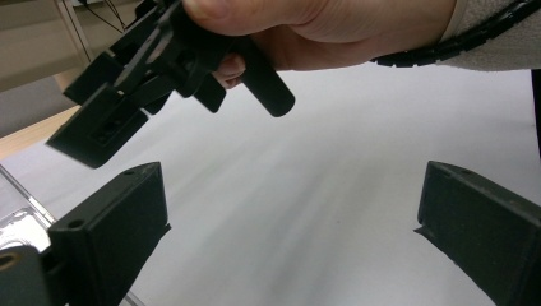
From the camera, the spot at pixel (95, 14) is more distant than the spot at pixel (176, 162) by 115.6 cm.
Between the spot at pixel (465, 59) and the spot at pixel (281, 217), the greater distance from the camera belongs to the spot at pixel (281, 217).
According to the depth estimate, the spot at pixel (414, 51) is 17.7 cm from the camera.
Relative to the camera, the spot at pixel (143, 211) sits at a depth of 7.9 cm.
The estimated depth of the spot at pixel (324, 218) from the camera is 24.1 cm.
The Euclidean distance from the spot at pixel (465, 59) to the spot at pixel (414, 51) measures 3.1 cm.
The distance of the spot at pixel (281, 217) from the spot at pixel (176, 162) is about 13.8 cm.
